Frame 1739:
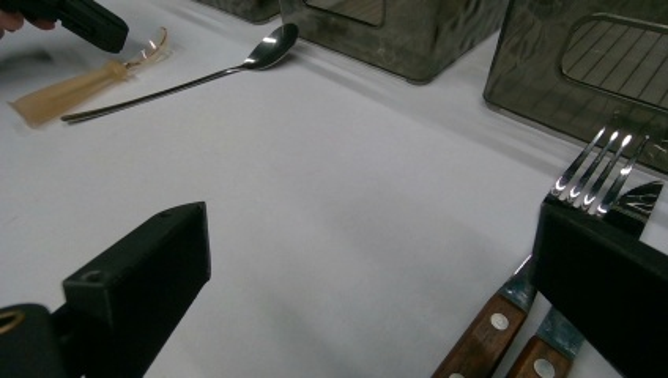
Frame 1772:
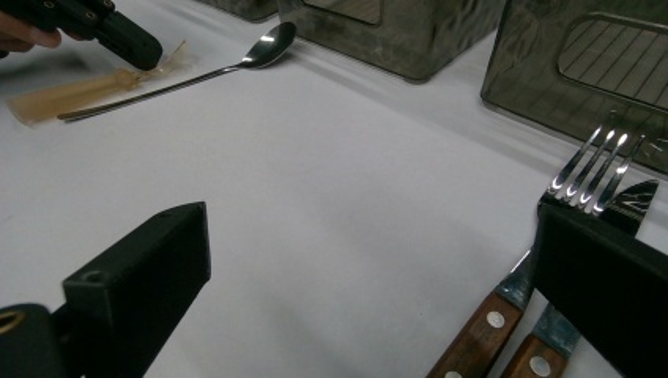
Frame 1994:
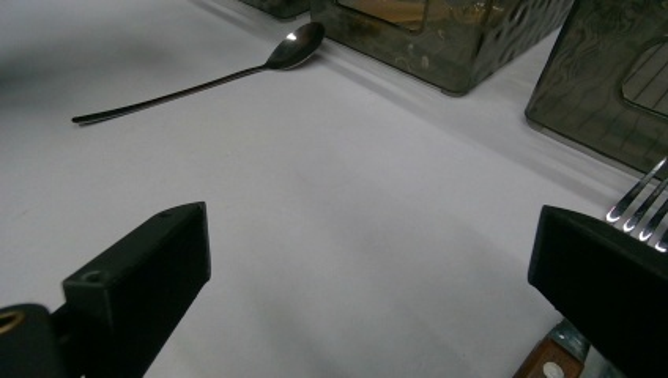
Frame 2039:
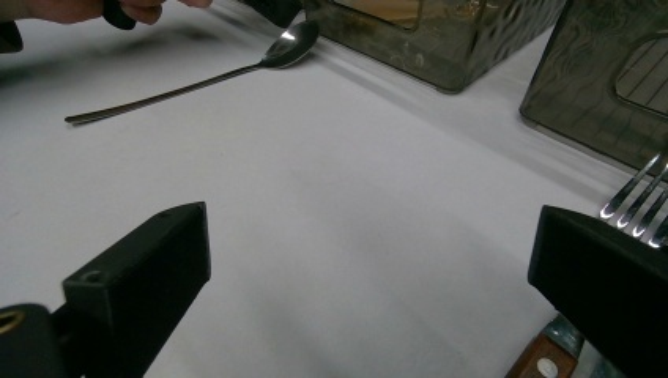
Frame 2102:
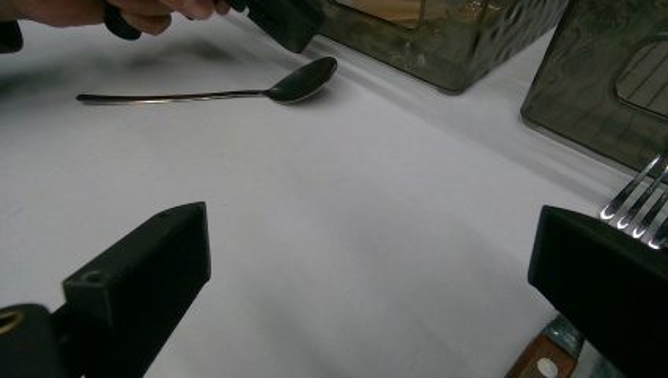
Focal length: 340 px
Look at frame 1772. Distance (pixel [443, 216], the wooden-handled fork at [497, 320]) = 2.1 inches
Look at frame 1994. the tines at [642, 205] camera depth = 5.9 inches
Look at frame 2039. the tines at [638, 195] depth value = 6.2 inches
